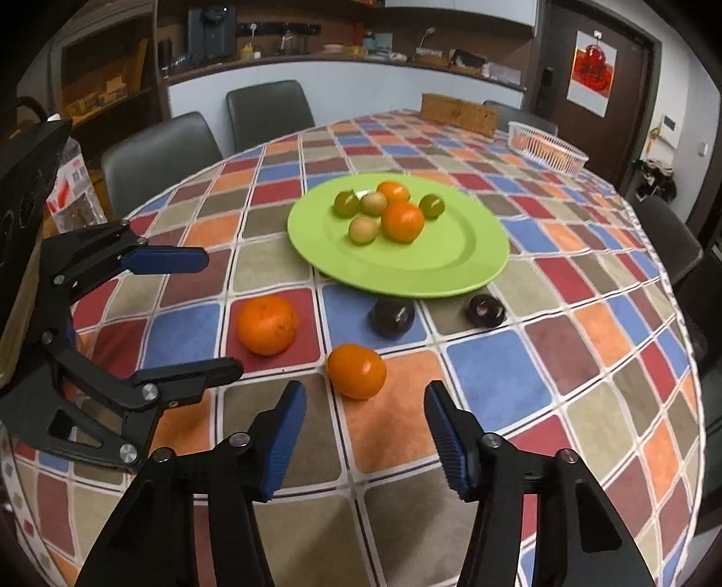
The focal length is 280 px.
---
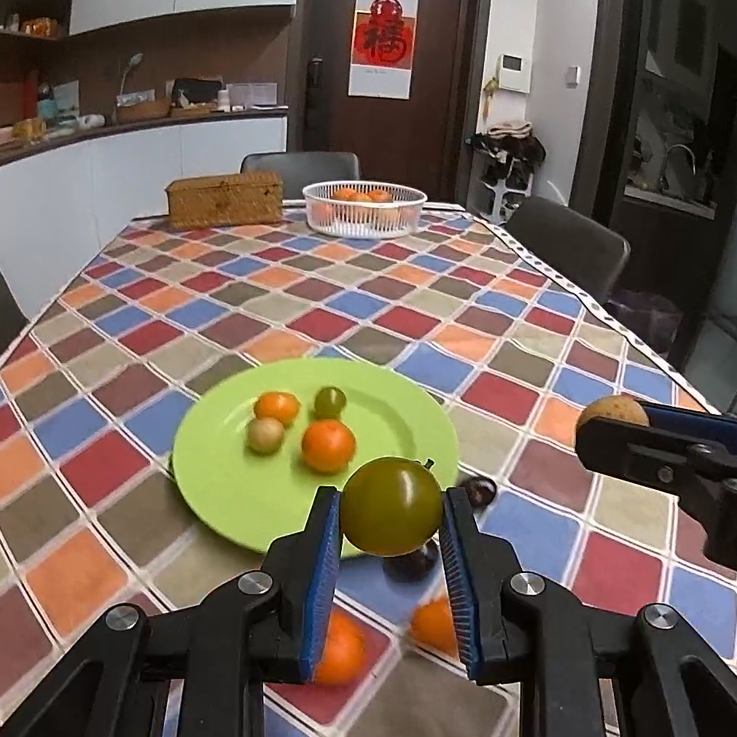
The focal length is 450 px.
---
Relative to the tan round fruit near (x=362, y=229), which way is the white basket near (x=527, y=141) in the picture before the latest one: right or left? Right.
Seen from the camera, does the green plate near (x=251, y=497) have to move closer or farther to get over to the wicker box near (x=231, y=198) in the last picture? Farther.
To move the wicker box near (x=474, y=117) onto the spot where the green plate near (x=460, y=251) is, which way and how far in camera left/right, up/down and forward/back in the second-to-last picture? Left by 9.7 in, down by 21.1 in and back by 15.9 in.
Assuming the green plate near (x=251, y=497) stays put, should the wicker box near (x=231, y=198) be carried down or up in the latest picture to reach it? Down.
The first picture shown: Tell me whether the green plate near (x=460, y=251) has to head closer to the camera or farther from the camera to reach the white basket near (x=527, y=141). Farther.
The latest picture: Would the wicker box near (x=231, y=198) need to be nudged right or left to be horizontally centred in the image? Right.
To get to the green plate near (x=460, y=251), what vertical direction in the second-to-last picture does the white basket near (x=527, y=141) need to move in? Down.
